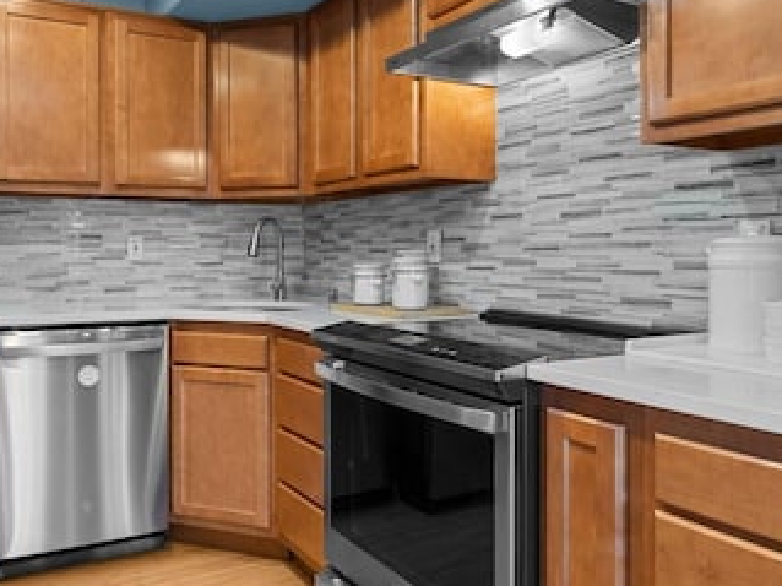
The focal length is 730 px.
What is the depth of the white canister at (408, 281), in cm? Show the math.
Endpoints: (411, 251), (411, 310)
Physical size: about 22.1 cm
Size in pixels = 310 - 251 = 59 px
Distance = focal length * physical size / size in pixels = 730 * 22.1 / 59 = 273.4 cm
